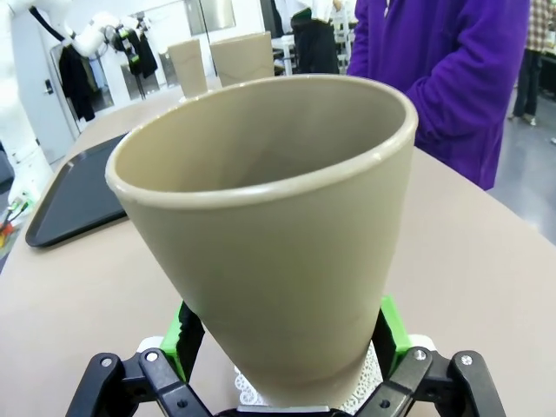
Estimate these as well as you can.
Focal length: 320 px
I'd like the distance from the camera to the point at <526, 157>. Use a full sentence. Seen from the camera, the point at <526, 157> lies at a depth of 1890 mm.
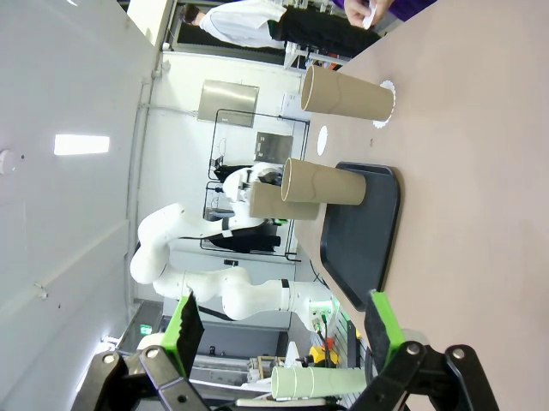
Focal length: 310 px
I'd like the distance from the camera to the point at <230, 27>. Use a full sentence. Seen from the camera, the point at <230, 27> lies at a depth of 2052 mm.
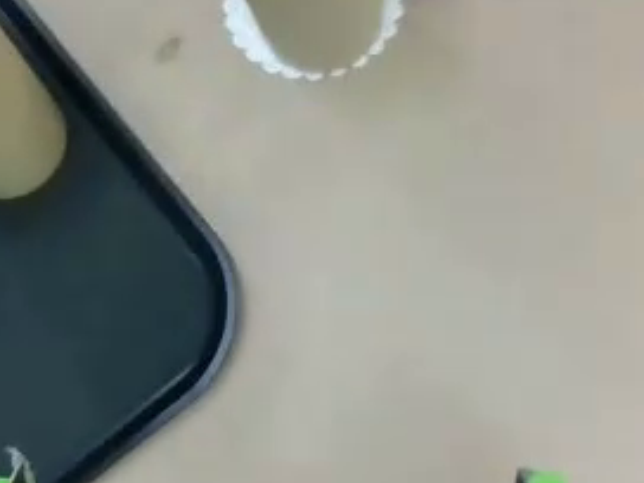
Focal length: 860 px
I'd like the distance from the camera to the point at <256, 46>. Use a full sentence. Seen from the camera, the point at <256, 46> lies at a depth of 452 mm.
